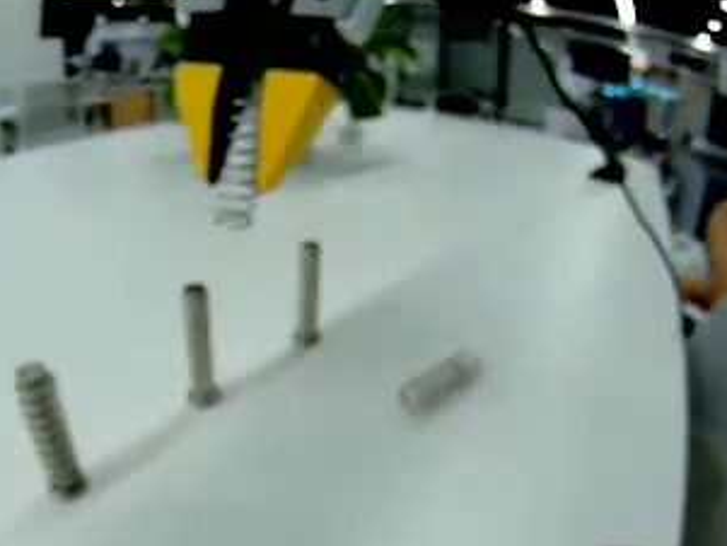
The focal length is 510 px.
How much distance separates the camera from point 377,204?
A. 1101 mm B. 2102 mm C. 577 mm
C
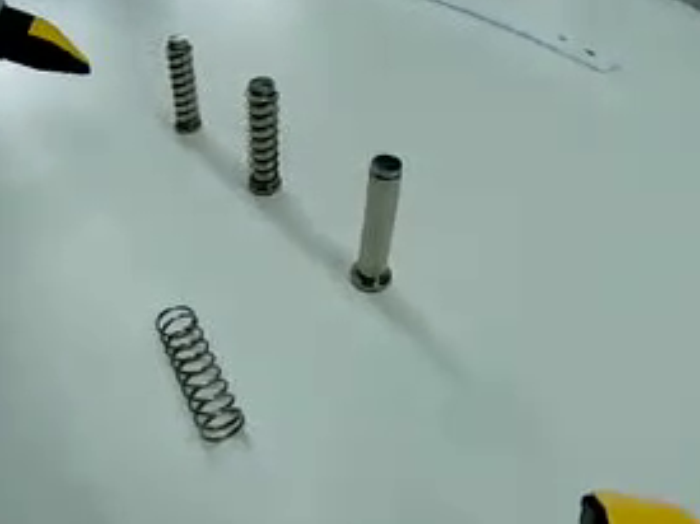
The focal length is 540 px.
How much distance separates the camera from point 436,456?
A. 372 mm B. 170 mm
B
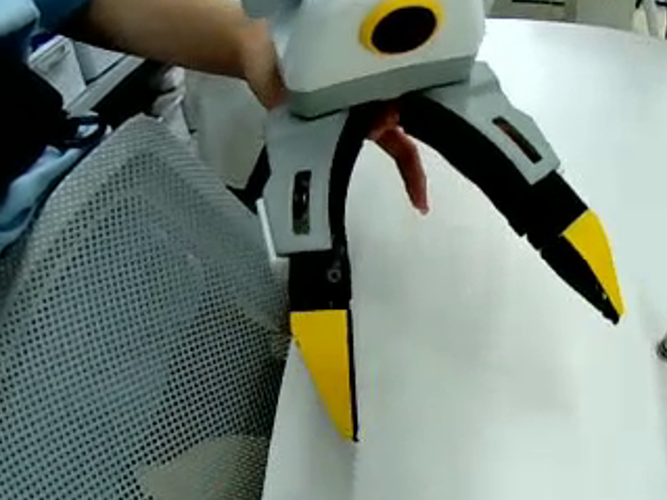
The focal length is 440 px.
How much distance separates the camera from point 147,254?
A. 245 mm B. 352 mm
A
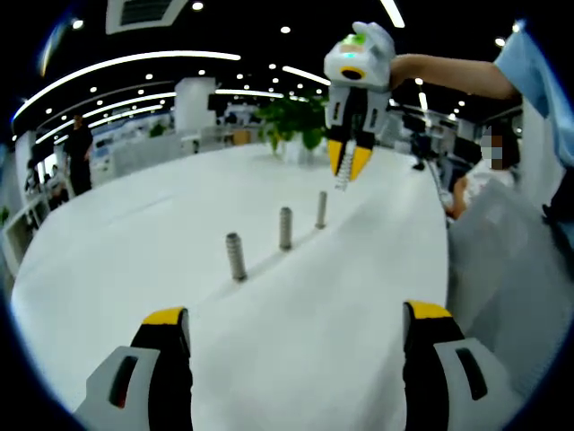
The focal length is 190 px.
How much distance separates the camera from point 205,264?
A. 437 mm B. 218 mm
B
